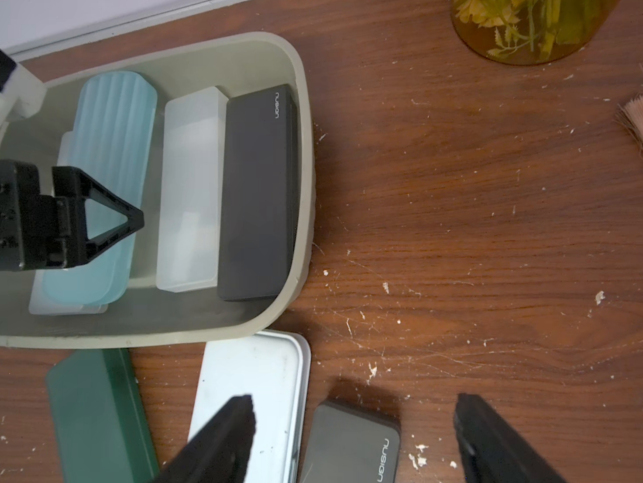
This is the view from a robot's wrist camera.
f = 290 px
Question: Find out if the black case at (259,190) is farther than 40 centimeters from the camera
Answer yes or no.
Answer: no

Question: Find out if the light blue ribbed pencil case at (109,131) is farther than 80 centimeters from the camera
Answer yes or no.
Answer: no

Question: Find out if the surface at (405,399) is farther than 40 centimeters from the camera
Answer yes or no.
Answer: no

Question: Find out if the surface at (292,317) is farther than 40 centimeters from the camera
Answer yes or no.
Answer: no

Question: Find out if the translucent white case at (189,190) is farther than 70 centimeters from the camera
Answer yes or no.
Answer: no

